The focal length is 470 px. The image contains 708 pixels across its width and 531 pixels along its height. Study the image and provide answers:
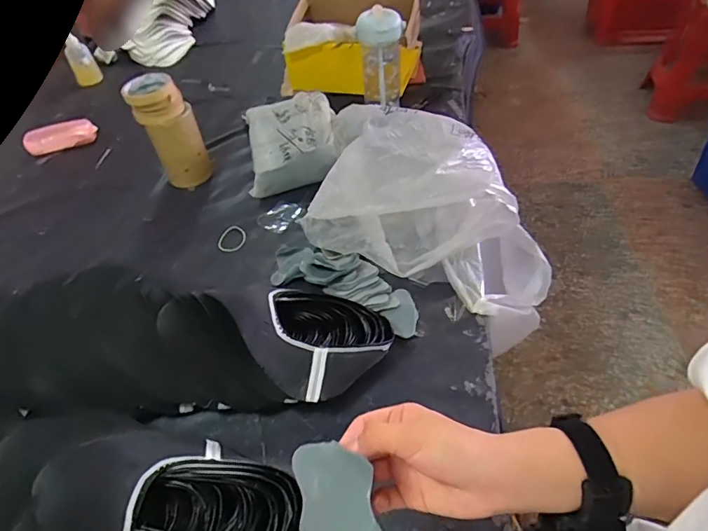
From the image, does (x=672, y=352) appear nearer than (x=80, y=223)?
No

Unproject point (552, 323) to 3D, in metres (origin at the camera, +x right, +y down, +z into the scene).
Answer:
(0.642, 0.189, 1.510)

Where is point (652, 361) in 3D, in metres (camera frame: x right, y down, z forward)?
(0.885, 0.284, 1.386)

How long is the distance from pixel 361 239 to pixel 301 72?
560 mm

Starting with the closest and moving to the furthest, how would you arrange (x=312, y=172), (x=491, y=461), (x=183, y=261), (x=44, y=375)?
1. (x=491, y=461)
2. (x=44, y=375)
3. (x=183, y=261)
4. (x=312, y=172)

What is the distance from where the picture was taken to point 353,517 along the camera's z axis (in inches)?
12.49

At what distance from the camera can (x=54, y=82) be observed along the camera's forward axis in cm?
122.3

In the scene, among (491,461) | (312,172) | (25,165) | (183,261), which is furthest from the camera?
(25,165)

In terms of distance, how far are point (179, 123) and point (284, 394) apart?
579 mm

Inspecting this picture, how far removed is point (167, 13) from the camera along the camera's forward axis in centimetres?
142.7

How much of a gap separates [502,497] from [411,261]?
0.46 metres

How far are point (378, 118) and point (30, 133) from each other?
79.4 centimetres

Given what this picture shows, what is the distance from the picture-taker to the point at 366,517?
31.5 centimetres

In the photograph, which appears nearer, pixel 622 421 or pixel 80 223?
pixel 622 421

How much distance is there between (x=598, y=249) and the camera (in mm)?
1718

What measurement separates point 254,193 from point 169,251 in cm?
18.6

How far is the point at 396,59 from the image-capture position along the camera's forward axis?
3.177 ft

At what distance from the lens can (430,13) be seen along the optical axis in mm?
1400

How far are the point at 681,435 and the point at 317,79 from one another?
1.03 metres

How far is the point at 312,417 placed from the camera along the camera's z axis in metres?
0.58

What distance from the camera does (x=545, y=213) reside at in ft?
6.11

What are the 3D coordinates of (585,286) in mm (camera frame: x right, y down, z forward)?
(791, 71, 1597)

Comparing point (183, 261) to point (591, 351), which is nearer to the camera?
point (183, 261)
